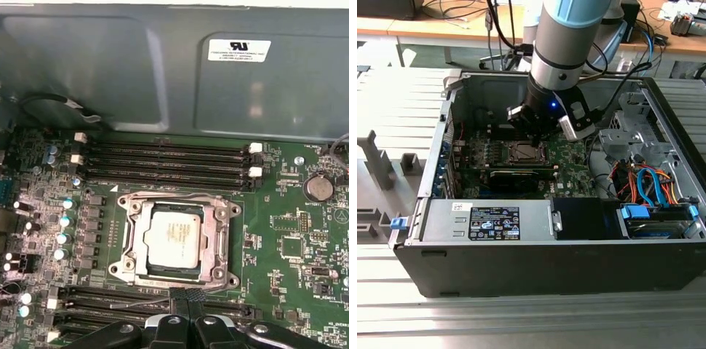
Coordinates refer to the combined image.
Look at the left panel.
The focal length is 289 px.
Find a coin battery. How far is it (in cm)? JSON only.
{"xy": [317, 187], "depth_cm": 23.1}
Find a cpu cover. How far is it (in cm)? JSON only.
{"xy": [137, 243], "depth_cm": 22.9}
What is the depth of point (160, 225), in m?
0.230
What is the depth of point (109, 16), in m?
0.135
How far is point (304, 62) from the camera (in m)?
0.153
